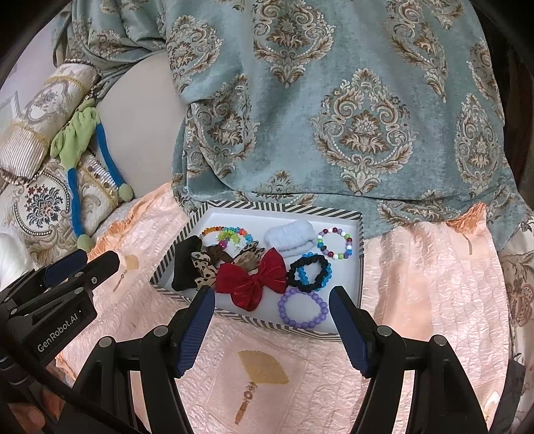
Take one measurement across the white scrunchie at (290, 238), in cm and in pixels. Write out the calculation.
True size ≈ 8.1 cm
Edges: (267, 246), (315, 233)
Apparent size = √((315 − 267)² + (246 − 233)²) = 50 px
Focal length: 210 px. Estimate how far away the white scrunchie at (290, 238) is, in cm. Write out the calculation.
Depth = focal length × true size ÷ apparent size = 210 × 8.1 ÷ 50 = 34.0 cm
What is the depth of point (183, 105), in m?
0.437
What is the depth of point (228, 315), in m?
0.264
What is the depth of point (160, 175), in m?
0.616
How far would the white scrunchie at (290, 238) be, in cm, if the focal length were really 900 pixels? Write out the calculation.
Depth = focal length × true size ÷ apparent size = 900 × 8.1 ÷ 50 = 145.8 cm
